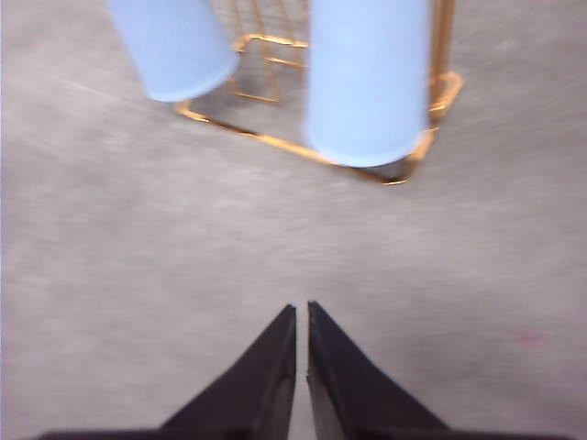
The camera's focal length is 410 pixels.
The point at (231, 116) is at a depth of 380 mm.
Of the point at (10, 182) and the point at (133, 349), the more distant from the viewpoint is the point at (10, 182).
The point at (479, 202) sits 288 mm from the camera.
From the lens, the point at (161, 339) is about 268 mm away.
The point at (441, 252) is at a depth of 271 mm.
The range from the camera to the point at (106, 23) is 516 mm.
